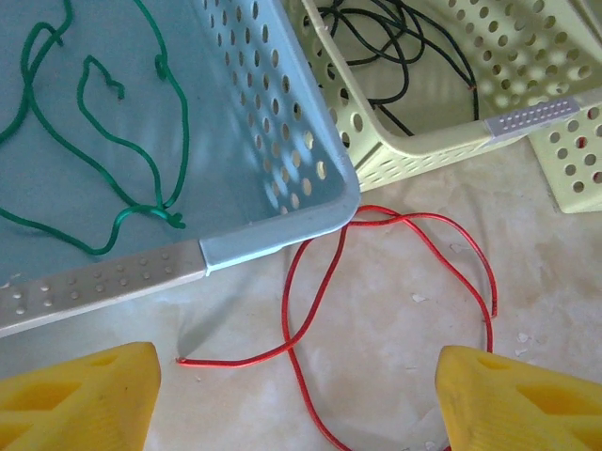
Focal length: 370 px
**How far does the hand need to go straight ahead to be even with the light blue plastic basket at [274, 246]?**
39 mm

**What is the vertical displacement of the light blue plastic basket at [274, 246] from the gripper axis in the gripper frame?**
Up: 13 mm

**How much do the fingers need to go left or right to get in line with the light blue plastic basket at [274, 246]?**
Left: 8 mm

